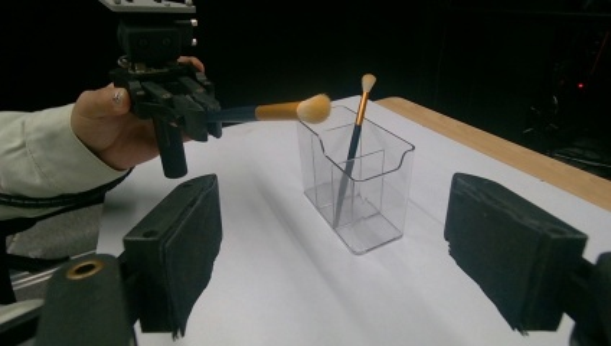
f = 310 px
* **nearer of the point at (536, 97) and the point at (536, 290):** point at (536, 290)
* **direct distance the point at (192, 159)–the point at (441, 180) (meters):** 0.367
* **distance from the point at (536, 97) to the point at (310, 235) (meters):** 1.602
